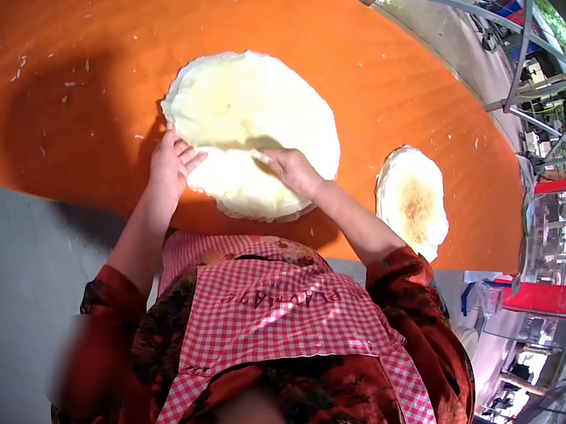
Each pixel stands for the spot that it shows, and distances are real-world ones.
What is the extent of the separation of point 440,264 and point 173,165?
3.529ft

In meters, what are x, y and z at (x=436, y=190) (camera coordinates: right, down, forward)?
(0.588, -0.073, 0.875)

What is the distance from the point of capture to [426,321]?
272 mm

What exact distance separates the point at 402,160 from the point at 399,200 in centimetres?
12.7

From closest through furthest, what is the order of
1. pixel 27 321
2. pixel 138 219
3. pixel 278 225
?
pixel 138 219, pixel 278 225, pixel 27 321

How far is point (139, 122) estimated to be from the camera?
18.63 inches

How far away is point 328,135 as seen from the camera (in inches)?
25.17

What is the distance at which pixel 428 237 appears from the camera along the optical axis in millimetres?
853

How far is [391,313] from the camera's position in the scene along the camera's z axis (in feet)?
0.905

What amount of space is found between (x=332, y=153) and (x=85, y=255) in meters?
1.217

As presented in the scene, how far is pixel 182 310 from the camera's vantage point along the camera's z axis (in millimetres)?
261

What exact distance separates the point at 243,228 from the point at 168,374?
0.430 meters

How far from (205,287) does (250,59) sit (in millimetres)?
537

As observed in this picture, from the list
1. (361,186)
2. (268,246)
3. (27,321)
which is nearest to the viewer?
(268,246)

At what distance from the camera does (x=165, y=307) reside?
0.256 m

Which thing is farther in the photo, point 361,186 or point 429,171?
point 429,171

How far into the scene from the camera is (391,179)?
0.746 m

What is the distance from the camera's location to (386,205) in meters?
0.743

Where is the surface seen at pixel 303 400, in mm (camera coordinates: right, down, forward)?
(23, 140, 159)

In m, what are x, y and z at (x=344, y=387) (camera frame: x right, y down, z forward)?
(0.057, 0.141, 0.176)

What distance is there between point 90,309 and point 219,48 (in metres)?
0.624

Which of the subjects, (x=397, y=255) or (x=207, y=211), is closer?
(x=397, y=255)
